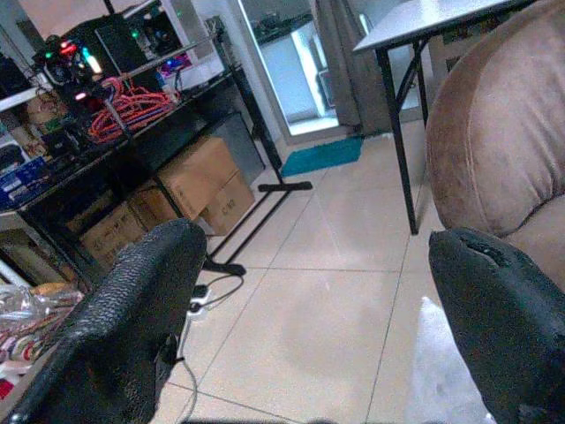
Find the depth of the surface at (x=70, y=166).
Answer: 4.4ft
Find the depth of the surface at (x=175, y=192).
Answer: 5.4ft
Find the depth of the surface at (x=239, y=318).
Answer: 4.5ft
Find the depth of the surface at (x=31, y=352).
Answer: 3.9ft
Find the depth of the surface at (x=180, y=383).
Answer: 4.0ft
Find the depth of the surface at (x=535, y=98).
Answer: 2.3ft
